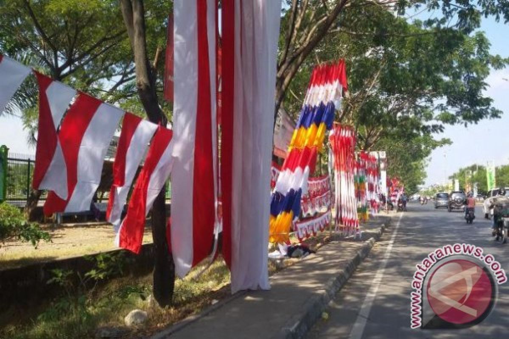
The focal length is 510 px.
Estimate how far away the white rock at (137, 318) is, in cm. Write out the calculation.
Opposite edges: (123, 320), (147, 314)
Actual span ~ 28.7 cm
Apparent span = sqrt((147 - 123)**2 + (320 - 314)**2) = 25 px
Depth = focal length * actual span / apparent span = 510 * 28.7 / 25 = 585.5 cm
